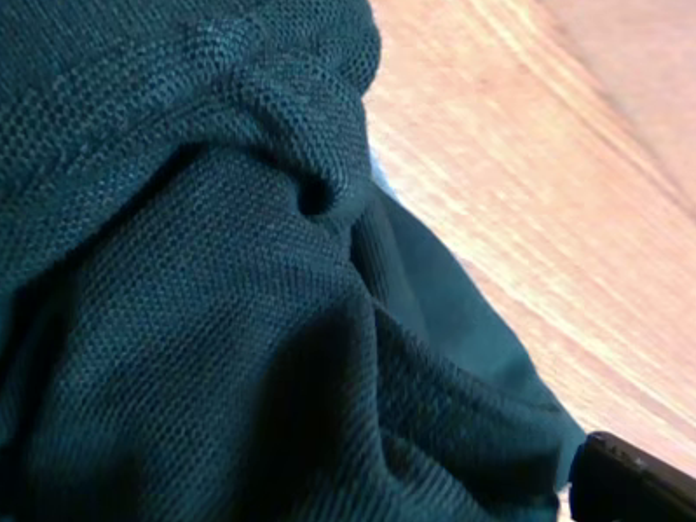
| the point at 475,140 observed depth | 27.0 cm |
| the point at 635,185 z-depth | 38.6 cm |
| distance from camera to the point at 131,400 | 8.3 cm |
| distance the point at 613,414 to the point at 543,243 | 12.3 cm |
